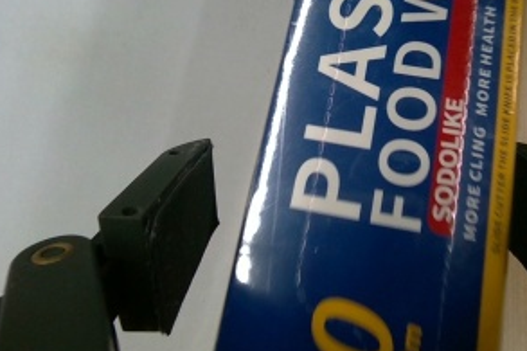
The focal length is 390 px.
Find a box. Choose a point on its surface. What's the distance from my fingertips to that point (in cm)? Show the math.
Where the fingertips would meet: at (349, 165), depth: about 11.2 cm
Box: at (366, 288), depth: about 7.6 cm
Forward = object depth - fingertip depth = 7.6 - 11.2 = -3.6 cm
Right of the fingertips: about 0.0 cm
Down from the fingertips: about 2.3 cm
Straight-line distance = sqrt(forward^2 + right^2 + down^2) = sqrt((-3.6)^2 + 0.0^2 + 2.3^2) = 4.3 cm
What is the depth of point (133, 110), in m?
0.196
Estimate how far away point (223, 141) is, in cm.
19.2
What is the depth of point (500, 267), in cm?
7.3
